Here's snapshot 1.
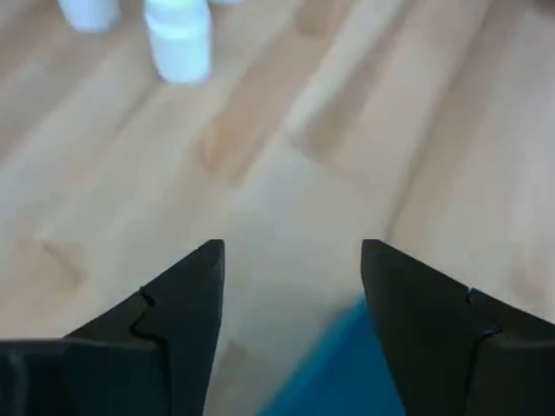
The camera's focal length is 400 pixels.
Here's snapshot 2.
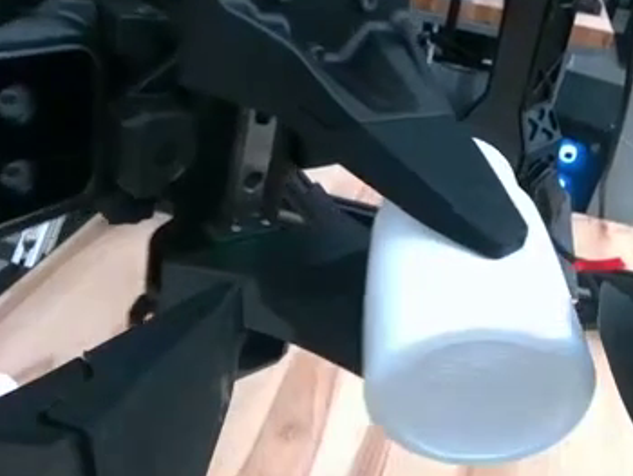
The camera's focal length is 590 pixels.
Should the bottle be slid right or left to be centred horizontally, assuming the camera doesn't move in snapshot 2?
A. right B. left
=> B.
